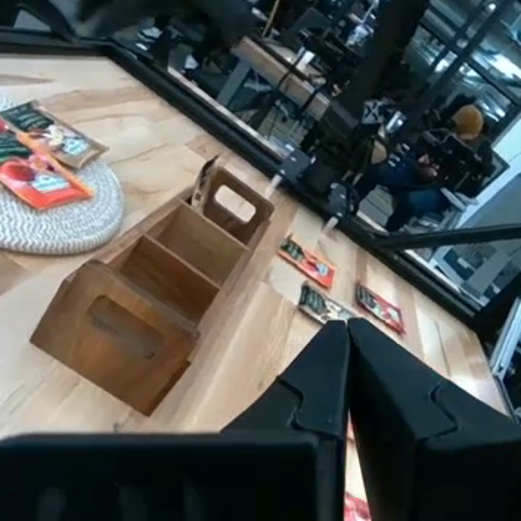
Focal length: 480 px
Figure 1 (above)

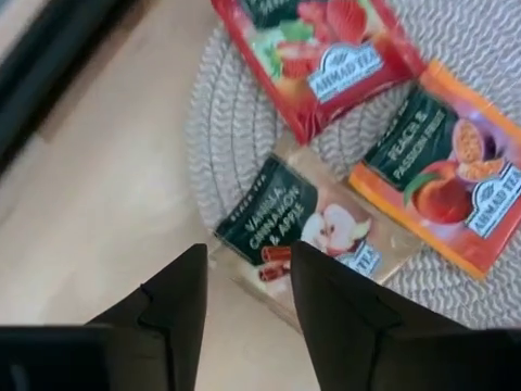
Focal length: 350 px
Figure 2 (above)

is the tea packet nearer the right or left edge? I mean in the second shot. right
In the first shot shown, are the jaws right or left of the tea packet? right
